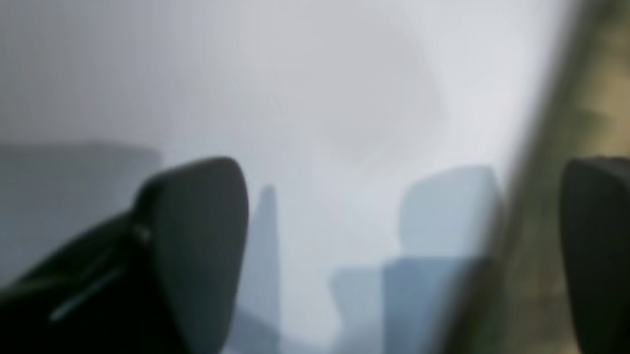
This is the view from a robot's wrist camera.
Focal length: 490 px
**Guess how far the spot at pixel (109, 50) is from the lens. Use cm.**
14.8 centimetres from the camera.

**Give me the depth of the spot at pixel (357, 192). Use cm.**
Somewhere near 14.0 centimetres.

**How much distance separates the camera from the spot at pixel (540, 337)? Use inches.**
5.3 inches from the camera.

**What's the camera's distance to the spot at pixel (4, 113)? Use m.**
It's about 0.152 metres away.

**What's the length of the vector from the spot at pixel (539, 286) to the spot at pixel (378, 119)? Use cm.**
They're about 6.8 centimetres apart.

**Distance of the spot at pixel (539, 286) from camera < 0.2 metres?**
yes

